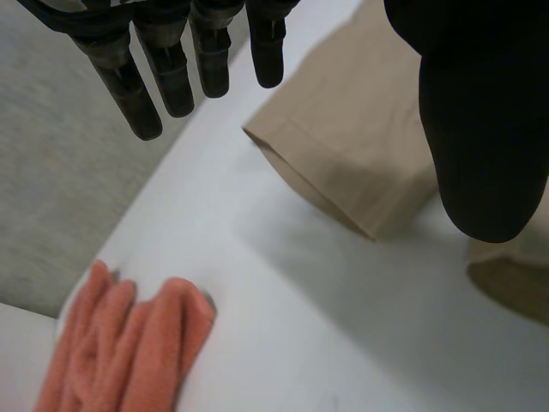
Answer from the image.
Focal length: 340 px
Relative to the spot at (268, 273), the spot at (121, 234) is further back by 32.8cm.
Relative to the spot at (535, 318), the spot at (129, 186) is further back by 50.0cm.
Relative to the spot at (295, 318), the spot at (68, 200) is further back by 37.4cm.
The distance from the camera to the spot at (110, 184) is 62.1cm.
